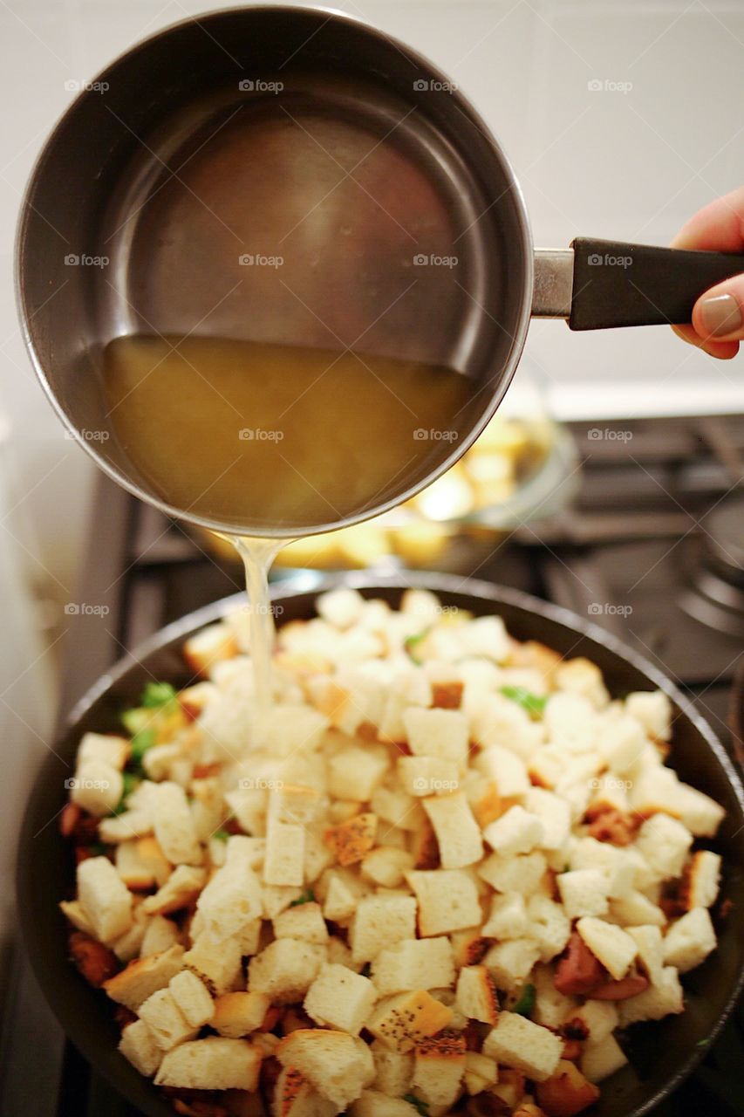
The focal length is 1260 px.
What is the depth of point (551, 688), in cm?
52.8
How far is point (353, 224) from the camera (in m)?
0.423
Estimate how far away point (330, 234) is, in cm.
42.3
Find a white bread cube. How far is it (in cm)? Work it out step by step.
Location: (211, 1065)
Endpoints: (160, 1068), (261, 1062)
Size in pixels = √((261 - 160)² + (1068 - 1062)²) = 101 px
Actual size ≈ 3.2 cm
Distance from the camera = focal length × actual size / size in pixels = 1260 × 3.2 / 101 = 39.9 cm
